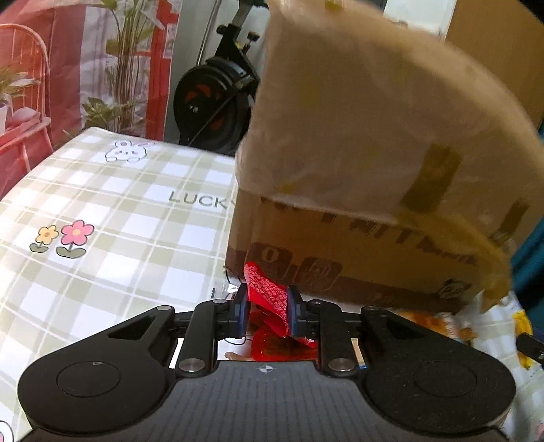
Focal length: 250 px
- depth of the surface at [152, 104]
A) 0.756 m
B) 0.475 m
C) 1.203 m
D) 1.914 m
- A
- How far is the surface at [314, 37] from me, looking through this camera?
A) 0.090 m
B) 0.653 m
C) 0.337 m
D) 0.174 m
- A
- Compare the depth of the surface at [291, 137] and the surface at [163, 294]. Which is farther?
A) the surface at [291, 137]
B) the surface at [163, 294]
- B
- Who's closer to the camera, the surface at [370, 163] or the surface at [213, 161]?
A) the surface at [370, 163]
B) the surface at [213, 161]
- A
